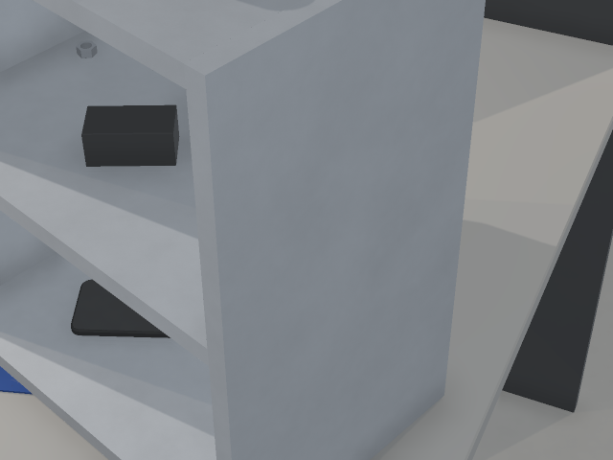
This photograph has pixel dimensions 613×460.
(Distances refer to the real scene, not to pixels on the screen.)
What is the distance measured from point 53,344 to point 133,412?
12.0 cm

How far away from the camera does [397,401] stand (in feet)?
3.465

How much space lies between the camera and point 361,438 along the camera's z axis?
103.8 cm

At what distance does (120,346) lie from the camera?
3.781 ft

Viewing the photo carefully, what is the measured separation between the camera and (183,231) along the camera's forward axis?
36.45 inches

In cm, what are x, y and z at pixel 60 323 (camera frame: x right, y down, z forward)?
(-23.7, 9.0, 117.6)

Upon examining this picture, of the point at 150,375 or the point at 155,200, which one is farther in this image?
the point at 150,375

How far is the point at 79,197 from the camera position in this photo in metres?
0.957

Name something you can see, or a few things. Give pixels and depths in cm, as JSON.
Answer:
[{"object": "box", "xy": [130, 135], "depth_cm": 96.6}]

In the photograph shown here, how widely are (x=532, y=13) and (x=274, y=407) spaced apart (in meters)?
0.875

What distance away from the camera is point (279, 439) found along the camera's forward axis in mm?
930

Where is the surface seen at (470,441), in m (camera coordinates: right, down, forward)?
(0.147, 0.188, 1.089)

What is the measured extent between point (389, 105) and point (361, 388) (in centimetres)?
27.1

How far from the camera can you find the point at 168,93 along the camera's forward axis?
3.494 feet

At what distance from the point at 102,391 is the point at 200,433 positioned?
0.343 feet

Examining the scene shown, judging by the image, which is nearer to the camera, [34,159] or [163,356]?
[34,159]

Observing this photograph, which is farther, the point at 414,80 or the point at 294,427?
the point at 294,427

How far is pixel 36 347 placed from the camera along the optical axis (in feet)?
3.779
